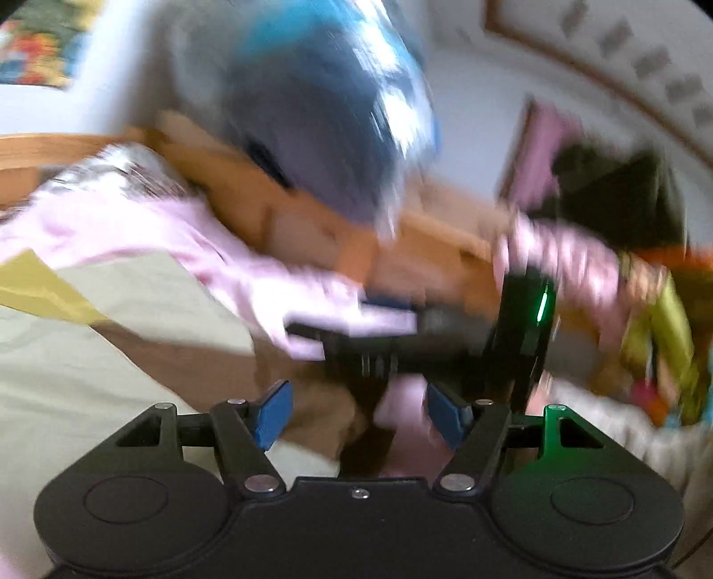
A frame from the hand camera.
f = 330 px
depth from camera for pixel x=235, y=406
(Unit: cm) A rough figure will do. 10 cm
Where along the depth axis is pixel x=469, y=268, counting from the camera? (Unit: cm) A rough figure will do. 44 cm
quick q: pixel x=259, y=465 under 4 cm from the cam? no
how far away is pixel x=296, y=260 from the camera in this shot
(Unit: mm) 530 mm
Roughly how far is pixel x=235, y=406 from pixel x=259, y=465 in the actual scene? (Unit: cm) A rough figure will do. 4 cm
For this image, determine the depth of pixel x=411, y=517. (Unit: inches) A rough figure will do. 2 in
